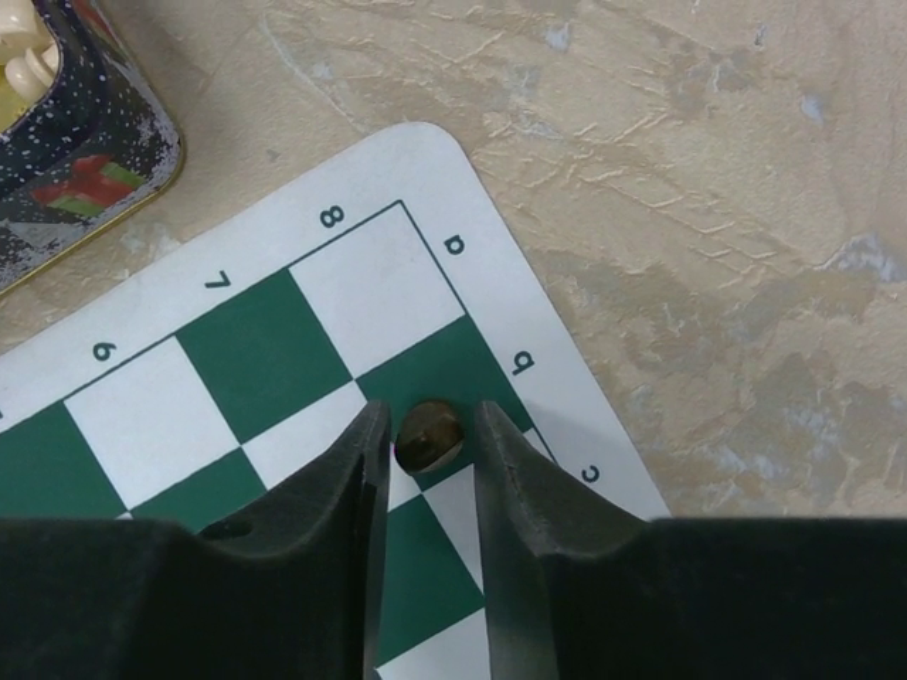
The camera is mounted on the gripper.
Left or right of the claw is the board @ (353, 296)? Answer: left
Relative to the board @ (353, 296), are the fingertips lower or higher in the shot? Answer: lower
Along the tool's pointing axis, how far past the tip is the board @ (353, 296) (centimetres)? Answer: 3.8
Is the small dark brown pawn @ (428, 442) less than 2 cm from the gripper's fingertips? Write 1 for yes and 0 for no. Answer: 1
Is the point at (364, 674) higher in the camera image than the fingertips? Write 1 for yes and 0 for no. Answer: 0
